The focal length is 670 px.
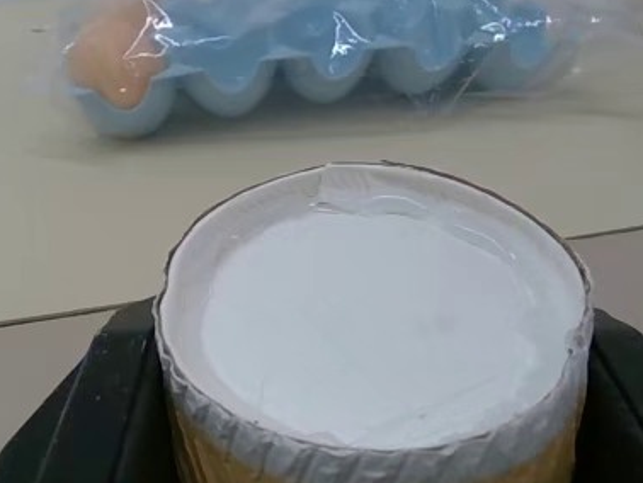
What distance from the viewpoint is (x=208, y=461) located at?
0.221 ft

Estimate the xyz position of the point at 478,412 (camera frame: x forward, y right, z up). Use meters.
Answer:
(0.063, 0.015, -0.016)

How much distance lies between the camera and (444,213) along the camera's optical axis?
0.293 ft

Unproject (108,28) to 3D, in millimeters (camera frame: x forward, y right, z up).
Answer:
(291, -93, 93)

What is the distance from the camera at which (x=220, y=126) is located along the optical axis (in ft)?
1.041

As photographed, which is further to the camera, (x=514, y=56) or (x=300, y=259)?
(x=514, y=56)

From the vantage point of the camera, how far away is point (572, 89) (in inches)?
13.47

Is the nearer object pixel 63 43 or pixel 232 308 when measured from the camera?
pixel 232 308

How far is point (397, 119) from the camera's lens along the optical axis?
1.043 feet

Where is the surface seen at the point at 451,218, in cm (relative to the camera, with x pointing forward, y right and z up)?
(8.9, 1.7, 0.3)

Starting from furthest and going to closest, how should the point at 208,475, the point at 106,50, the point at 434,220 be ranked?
the point at 106,50 > the point at 434,220 > the point at 208,475

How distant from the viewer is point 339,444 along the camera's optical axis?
0.060 metres

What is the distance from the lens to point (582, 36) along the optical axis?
309 millimetres

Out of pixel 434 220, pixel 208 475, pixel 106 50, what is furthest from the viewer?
pixel 106 50

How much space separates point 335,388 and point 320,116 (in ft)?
0.874

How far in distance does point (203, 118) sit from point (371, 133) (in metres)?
0.081

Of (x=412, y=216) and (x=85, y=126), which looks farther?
(x=85, y=126)

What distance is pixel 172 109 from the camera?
1.026 ft

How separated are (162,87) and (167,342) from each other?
24.3 centimetres

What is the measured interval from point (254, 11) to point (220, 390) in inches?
11.50

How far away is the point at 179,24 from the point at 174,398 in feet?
0.952

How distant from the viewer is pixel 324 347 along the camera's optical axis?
0.072 meters
